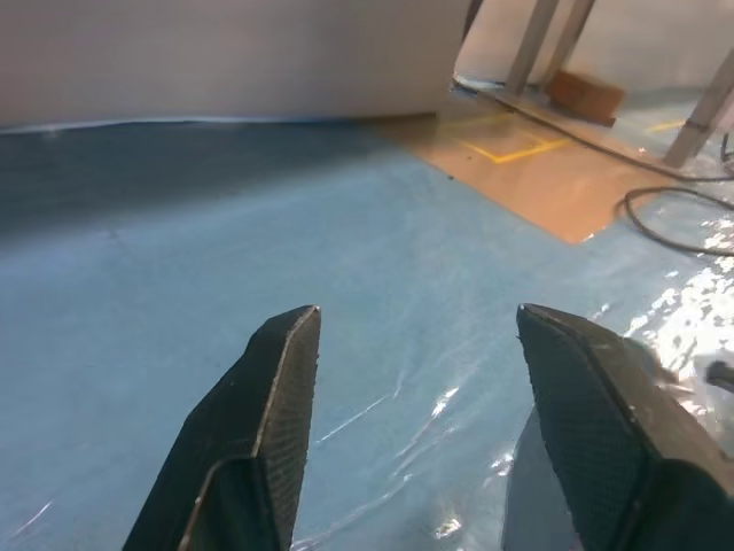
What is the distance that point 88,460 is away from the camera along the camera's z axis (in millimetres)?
191

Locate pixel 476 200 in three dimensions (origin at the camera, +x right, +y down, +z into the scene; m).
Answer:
(0.116, -0.083, 0.480)

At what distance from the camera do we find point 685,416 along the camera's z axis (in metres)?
0.06

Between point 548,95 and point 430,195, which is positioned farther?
point 548,95

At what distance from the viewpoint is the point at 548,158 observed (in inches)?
25.28

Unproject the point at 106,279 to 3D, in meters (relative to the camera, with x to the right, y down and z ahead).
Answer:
(-0.166, 0.001, 0.285)

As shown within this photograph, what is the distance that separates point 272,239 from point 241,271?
0.161 ft

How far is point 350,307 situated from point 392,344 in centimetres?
4.2

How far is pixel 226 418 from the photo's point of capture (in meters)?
0.07

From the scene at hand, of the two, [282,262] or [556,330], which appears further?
[282,262]

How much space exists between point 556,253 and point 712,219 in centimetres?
30.2

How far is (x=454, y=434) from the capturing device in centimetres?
23.3

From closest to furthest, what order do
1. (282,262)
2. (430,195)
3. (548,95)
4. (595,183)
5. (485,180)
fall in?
(282,262) < (430,195) < (485,180) < (595,183) < (548,95)

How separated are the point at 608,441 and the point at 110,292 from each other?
287 millimetres

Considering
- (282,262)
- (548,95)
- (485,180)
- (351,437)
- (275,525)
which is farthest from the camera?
(548,95)

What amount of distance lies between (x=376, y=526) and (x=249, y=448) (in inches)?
6.00

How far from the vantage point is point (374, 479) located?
8.11 inches

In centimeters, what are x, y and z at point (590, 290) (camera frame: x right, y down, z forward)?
(18.3, 1.1, 36.9)

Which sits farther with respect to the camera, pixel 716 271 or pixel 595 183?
pixel 595 183

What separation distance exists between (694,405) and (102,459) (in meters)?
0.33

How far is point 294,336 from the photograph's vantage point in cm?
8.3

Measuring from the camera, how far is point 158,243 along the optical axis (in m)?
0.33

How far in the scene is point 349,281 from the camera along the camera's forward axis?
0.33 meters
